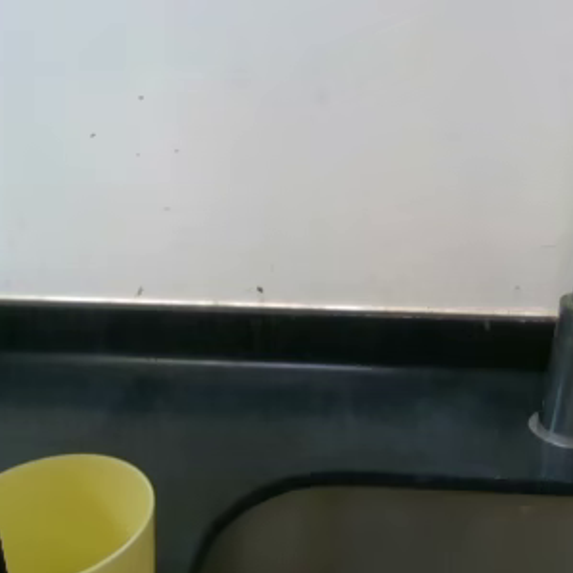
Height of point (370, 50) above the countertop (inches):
9.1
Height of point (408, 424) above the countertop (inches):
0.0
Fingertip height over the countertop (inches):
6.6
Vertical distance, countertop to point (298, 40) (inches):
9.3
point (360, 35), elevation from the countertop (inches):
9.4
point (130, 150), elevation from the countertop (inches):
6.4
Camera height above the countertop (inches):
9.6
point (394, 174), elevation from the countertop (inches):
5.8
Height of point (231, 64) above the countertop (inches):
8.7
